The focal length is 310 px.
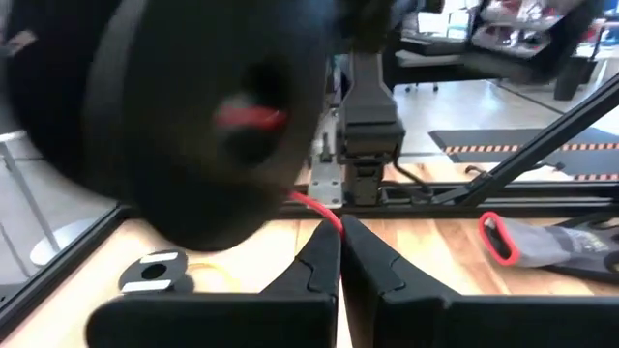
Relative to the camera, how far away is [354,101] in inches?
15.56

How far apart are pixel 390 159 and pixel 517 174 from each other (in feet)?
0.54

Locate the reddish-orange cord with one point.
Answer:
(325, 211)

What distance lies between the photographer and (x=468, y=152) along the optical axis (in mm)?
2267

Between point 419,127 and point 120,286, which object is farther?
point 419,127

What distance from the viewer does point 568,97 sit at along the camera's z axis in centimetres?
333.2

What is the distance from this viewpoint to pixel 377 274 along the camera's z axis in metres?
0.07

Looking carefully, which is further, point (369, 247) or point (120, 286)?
point (120, 286)

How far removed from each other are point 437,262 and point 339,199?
6.01 inches

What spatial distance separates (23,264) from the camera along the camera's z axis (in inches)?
57.99

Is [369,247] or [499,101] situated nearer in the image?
[369,247]

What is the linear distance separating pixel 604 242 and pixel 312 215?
13.67 inches

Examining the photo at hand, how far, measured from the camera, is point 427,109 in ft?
10.81

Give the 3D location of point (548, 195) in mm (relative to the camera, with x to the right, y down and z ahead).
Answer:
(342, 27, 448)

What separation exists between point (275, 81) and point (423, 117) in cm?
323.2

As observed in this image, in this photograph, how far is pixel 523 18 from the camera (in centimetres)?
10.3

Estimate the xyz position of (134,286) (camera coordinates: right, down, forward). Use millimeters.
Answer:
(-173, 107, 303)

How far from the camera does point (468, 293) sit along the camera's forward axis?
33.3 cm
